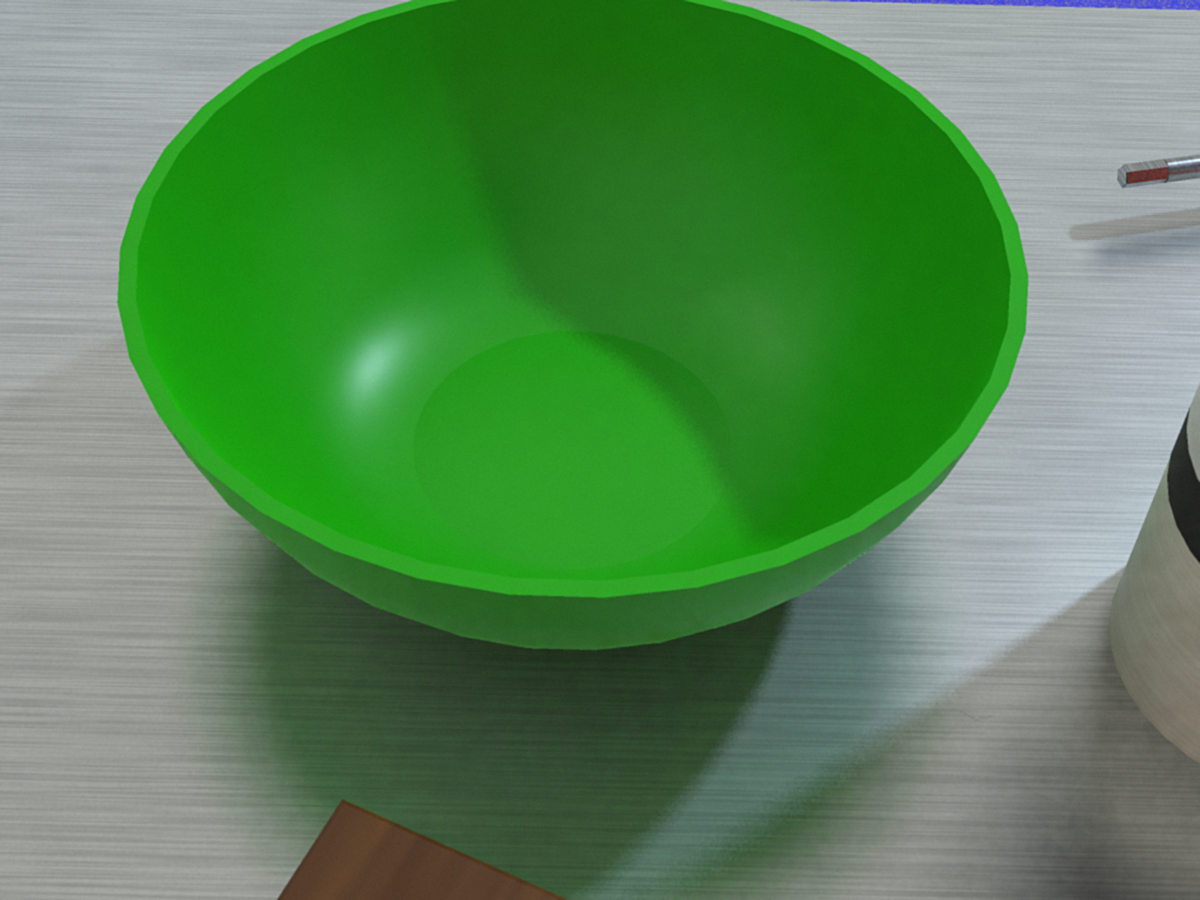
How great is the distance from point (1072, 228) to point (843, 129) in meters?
0.08

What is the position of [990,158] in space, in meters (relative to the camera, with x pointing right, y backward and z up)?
(0.091, -0.401, 0.068)

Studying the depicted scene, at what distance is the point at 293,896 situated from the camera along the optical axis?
0.22m

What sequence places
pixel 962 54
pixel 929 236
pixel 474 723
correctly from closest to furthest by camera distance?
pixel 474 723 → pixel 929 236 → pixel 962 54

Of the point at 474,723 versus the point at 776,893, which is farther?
the point at 474,723

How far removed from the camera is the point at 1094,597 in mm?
317

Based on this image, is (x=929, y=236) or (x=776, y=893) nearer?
(x=776, y=893)

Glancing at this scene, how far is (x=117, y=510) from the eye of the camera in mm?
326

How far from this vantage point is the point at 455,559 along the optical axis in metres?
0.31

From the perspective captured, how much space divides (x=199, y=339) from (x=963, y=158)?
0.14m

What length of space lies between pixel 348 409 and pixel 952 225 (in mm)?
120

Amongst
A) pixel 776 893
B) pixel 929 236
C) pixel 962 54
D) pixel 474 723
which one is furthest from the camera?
pixel 962 54

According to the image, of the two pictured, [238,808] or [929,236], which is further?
[929,236]

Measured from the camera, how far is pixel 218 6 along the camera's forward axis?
1.430 ft

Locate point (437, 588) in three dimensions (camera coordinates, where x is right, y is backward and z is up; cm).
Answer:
(-2.3, -24.7, -2.0)

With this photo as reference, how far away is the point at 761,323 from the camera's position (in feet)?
1.14

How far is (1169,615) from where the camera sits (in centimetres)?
28.4

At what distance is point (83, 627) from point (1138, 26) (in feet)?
0.98

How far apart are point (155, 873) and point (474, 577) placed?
79 mm

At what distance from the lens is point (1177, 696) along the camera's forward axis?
0.29 meters

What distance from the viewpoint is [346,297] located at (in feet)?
1.12

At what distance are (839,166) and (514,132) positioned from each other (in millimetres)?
68

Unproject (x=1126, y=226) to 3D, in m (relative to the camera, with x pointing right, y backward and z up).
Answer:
(0.119, -0.386, 0.050)
